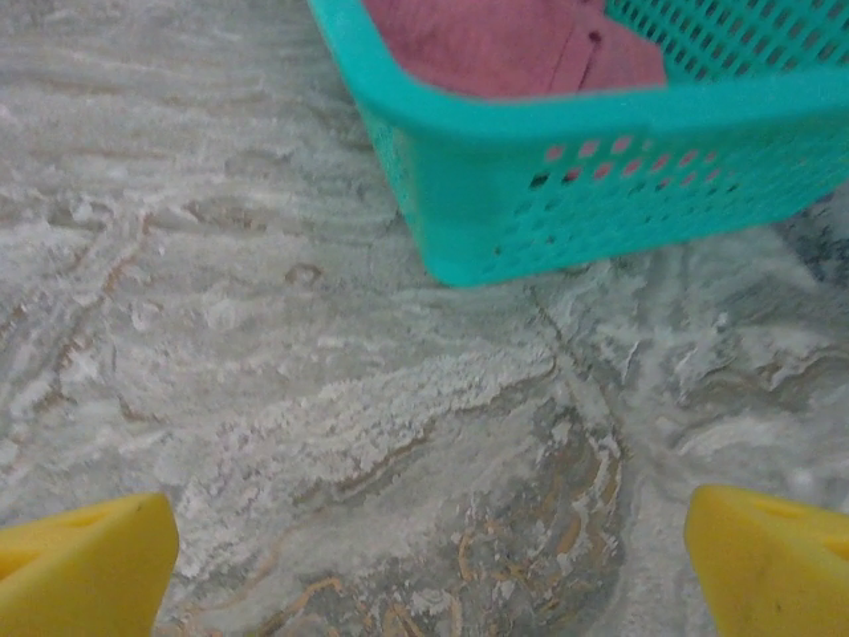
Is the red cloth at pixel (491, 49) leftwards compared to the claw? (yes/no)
No

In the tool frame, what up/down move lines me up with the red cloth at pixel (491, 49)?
Up 8.4 cm

